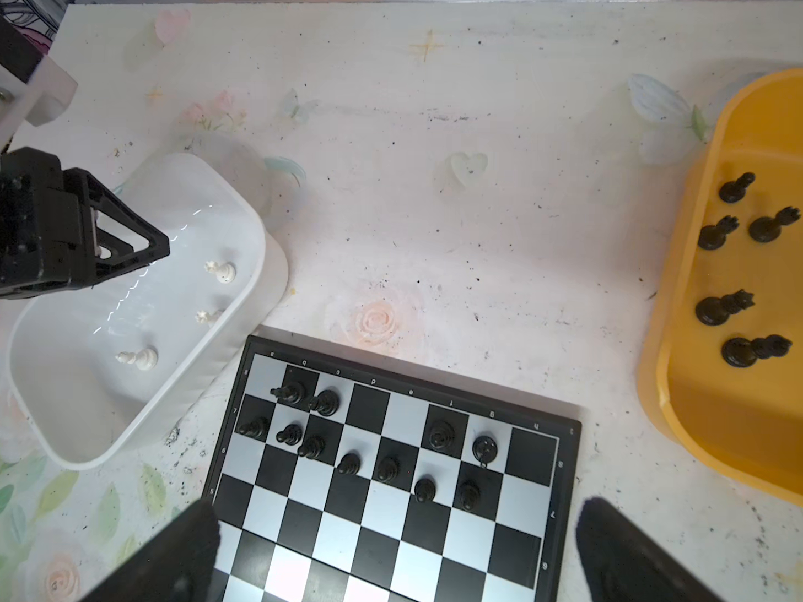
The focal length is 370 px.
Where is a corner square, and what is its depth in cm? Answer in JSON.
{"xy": [531, 450], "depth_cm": 26.9}
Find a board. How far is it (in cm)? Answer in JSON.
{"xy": [337, 546], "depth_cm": 28.3}
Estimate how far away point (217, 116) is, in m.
0.418
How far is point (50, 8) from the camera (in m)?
0.545
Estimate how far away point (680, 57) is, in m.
0.322
